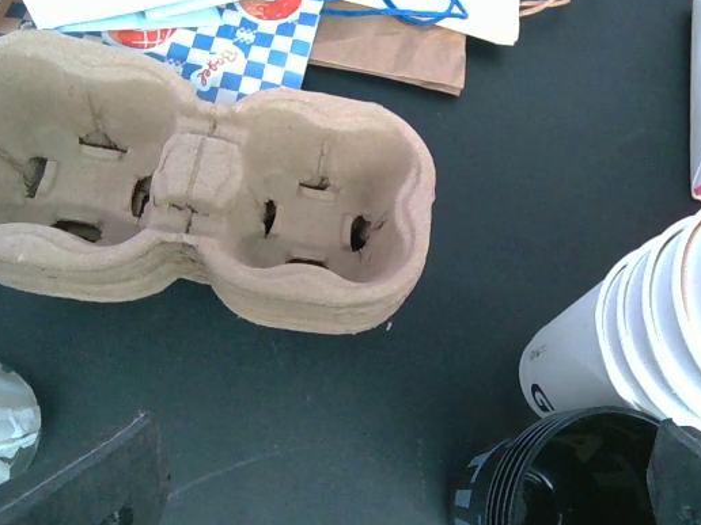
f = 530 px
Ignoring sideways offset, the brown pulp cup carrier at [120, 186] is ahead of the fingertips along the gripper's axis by 17.8 centimetres.
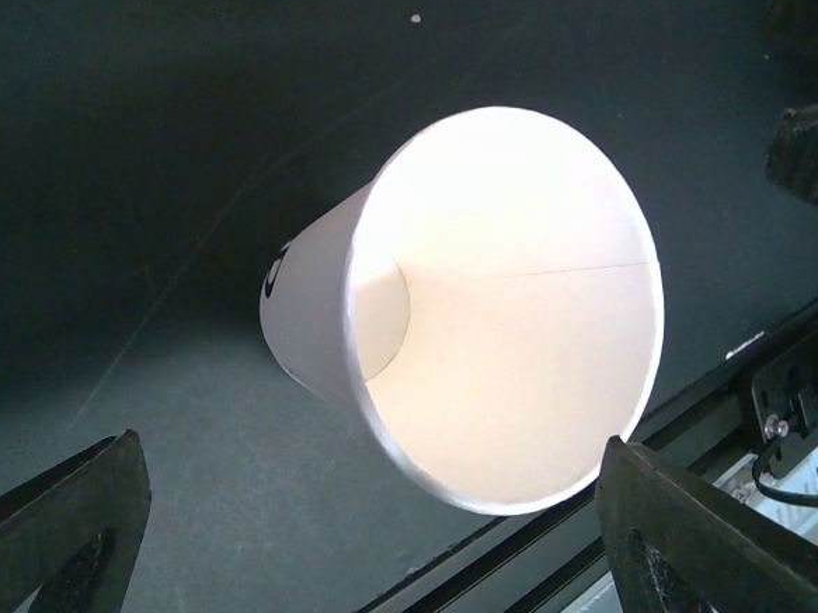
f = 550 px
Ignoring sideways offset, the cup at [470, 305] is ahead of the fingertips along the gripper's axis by 9.6 centimetres.
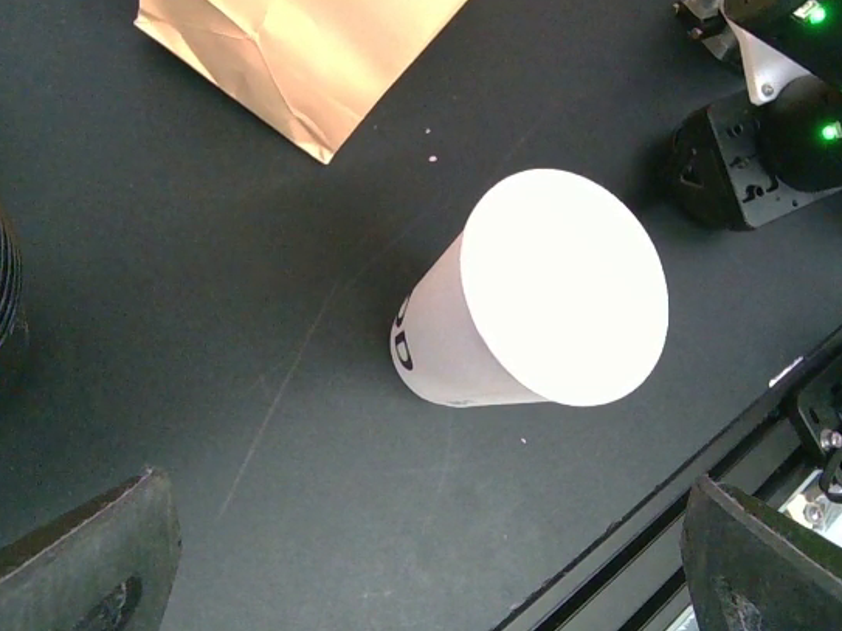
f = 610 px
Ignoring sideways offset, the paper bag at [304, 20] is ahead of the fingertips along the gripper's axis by 19.0 centimetres.
